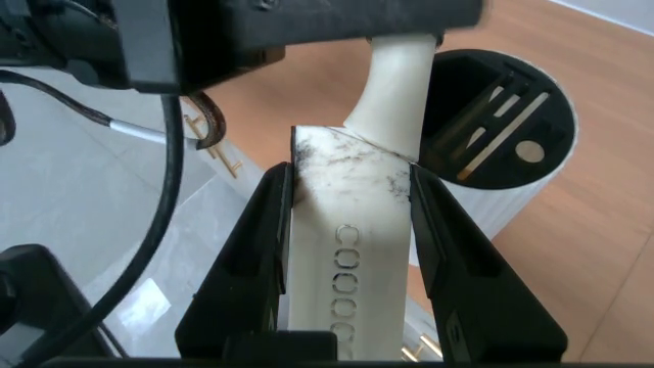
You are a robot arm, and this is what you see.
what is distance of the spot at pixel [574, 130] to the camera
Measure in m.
About 0.252 meters.
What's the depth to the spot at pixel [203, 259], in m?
It's roughly 1.405 meters from the lens.
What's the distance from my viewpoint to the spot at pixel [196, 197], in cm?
Roughly 151.8 centimeters from the viewpoint.
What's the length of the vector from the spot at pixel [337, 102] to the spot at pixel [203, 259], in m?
Best guess: 1.090 meters.
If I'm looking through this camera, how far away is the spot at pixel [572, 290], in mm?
It's about 379 millimeters away.
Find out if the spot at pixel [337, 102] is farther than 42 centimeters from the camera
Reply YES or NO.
YES
